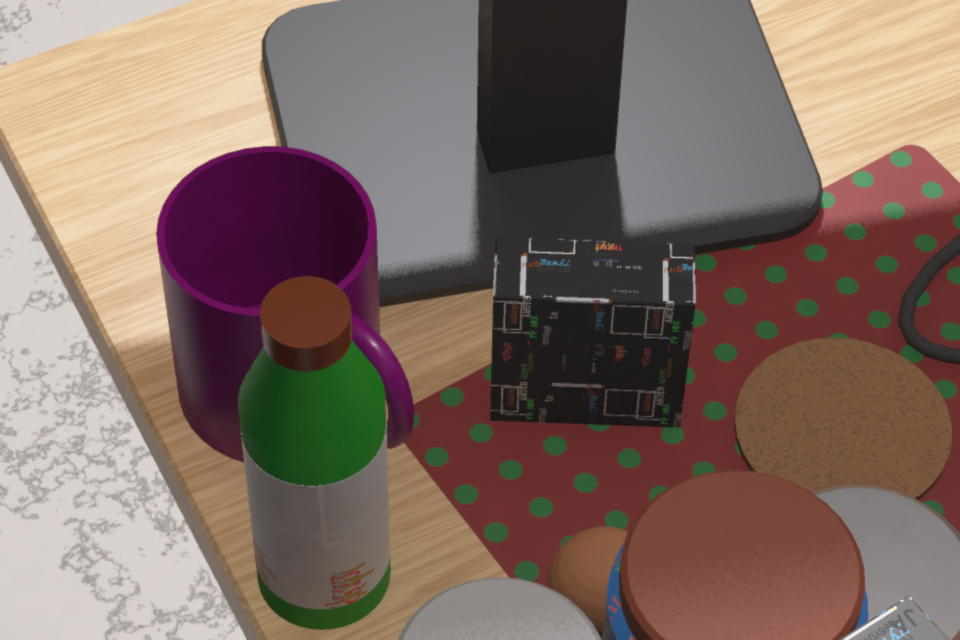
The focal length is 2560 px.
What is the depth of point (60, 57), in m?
1.134
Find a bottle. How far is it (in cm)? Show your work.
Pixel: (316, 460)
Edge pixels: (244, 458), (386, 447)
Size in pixels = √((386 − 244)² + (458 − 447)²) = 142 px
Real size ≈ 5.0 cm
Distance = focal length × real size / size in pixels = 2560 × 5.0 / 142 = 90.1 cm
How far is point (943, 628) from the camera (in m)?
0.920
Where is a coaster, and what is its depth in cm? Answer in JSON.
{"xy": [843, 418], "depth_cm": 101.4}
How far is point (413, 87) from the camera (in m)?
1.112
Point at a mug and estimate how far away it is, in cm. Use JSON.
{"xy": [250, 250], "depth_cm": 101.8}
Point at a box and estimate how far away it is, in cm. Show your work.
Pixel: (591, 331)
Edge pixels: (492, 329), (691, 336)
Size in pixels = √((691 − 492)² + (336 − 329)²) = 199 px
Real size ≈ 7.5 cm
Distance = focal length × real size / size in pixels = 2560 × 7.5 / 199 = 96.5 cm
